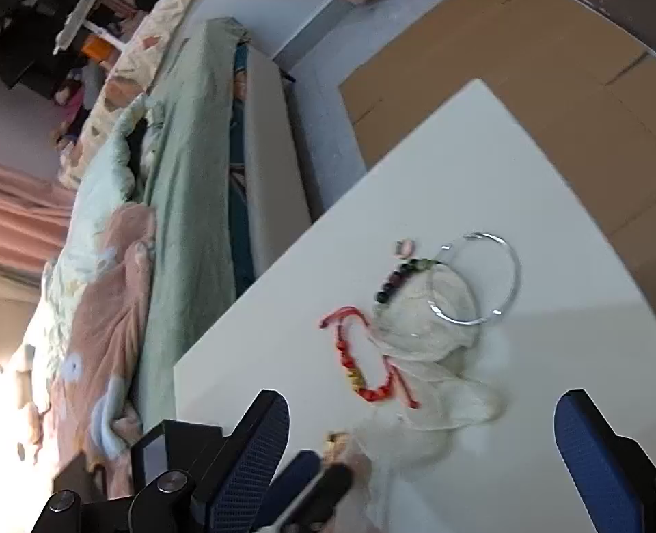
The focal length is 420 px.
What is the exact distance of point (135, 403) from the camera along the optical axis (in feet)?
1.826

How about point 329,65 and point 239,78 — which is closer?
point 239,78

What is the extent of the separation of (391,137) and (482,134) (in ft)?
2.645

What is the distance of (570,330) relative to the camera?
0.161 metres

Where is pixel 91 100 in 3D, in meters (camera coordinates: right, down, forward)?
(-1.328, -0.889, 1.907)

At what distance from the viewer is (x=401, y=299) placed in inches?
9.50

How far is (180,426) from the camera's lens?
0.327m

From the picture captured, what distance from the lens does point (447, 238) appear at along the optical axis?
0.231 m

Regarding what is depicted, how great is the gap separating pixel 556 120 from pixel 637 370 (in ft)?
2.239

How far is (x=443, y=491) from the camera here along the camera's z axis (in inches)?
7.28

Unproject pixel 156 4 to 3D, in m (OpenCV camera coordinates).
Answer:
(-0.730, -1.012, 1.329)

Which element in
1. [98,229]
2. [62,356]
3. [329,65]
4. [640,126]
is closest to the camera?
[640,126]

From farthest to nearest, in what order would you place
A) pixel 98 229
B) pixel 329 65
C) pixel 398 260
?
1. pixel 329 65
2. pixel 98 229
3. pixel 398 260

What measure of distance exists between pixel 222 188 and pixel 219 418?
0.519 m

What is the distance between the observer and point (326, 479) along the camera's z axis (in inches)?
7.87

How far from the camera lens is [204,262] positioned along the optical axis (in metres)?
0.636

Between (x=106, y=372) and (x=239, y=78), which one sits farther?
(x=239, y=78)

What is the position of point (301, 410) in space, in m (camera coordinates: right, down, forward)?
(-0.021, 0.099, 0.284)

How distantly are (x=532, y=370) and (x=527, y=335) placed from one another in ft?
0.055

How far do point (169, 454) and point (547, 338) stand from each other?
295 mm

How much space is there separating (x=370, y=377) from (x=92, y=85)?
2.361 meters

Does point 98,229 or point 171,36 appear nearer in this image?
point 98,229

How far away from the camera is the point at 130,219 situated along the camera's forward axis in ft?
2.475
